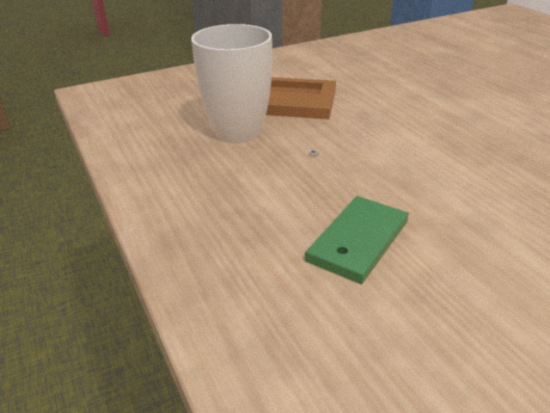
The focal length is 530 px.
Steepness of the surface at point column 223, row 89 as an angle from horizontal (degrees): 86
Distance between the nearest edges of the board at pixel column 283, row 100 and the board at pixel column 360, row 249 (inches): 7.8
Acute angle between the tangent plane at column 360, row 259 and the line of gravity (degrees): 90
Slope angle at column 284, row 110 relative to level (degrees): 89
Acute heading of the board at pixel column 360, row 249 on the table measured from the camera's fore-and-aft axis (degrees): 34
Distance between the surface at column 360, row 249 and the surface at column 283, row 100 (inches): 12.5
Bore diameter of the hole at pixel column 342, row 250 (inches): 0.4
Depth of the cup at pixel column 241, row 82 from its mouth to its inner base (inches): 4.7
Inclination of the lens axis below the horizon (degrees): 36
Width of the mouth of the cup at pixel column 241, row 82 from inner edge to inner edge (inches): 3.4
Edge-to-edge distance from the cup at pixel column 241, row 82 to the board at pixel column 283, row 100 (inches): 0.8
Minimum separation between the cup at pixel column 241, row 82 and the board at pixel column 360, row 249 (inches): 6.8
